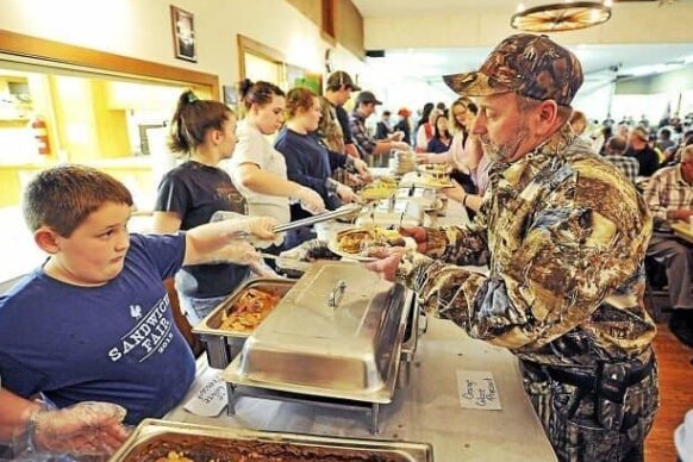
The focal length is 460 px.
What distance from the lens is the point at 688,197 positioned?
122 inches

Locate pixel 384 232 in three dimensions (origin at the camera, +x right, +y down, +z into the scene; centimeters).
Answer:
(11, 1, 135)

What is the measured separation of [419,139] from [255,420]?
5.51 metres

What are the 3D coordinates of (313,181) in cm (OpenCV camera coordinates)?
(-17, -25, 237)

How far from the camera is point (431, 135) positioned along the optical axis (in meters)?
5.67

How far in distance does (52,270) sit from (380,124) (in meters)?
7.01

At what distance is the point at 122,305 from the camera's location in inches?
36.1

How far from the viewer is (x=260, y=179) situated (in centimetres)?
192

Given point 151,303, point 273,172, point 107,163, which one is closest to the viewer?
point 151,303

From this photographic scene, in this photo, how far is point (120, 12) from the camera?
1.85 metres

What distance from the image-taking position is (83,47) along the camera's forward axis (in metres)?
1.65

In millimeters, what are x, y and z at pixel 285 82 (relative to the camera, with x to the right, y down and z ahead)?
(-537, -1299, 4033)

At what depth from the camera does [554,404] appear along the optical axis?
928 millimetres

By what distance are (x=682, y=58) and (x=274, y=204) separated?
12.0 m

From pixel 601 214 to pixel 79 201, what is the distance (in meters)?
0.92

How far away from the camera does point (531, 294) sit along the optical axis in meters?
0.76

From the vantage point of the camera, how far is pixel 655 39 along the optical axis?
708 cm

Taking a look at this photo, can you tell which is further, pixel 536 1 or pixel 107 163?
pixel 536 1

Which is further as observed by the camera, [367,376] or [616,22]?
[616,22]

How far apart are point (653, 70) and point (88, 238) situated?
52.2 feet

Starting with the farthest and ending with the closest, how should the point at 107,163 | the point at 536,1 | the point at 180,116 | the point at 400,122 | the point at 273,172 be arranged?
the point at 400,122 > the point at 536,1 > the point at 107,163 > the point at 273,172 > the point at 180,116

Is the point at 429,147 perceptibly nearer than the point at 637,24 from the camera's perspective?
Yes

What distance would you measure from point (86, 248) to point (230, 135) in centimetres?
83
